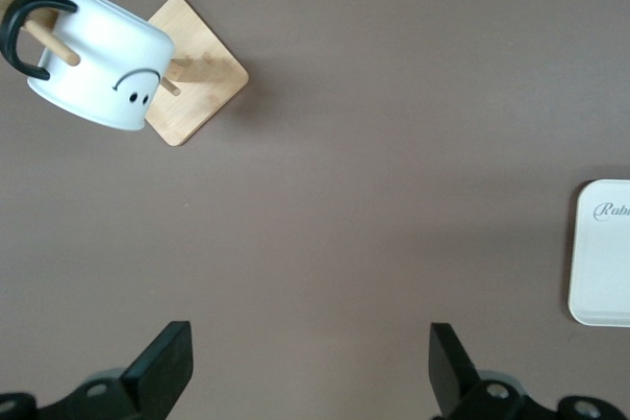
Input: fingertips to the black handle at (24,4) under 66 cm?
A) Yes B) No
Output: A
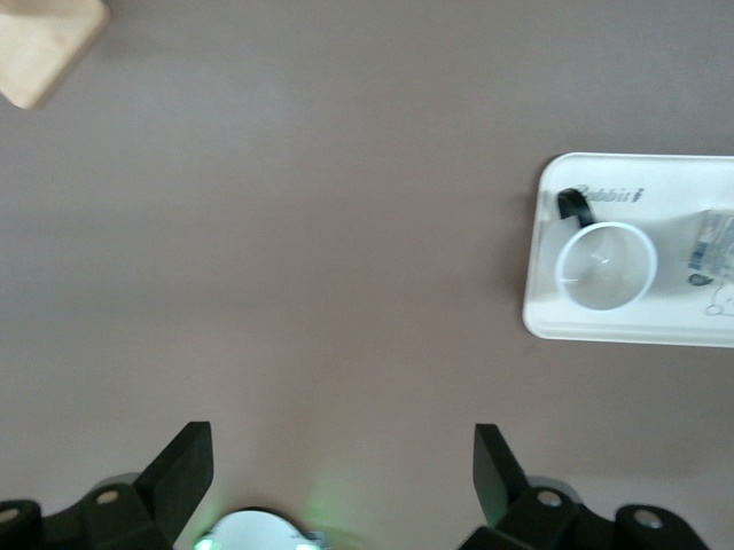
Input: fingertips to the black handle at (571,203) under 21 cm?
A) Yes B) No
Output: B
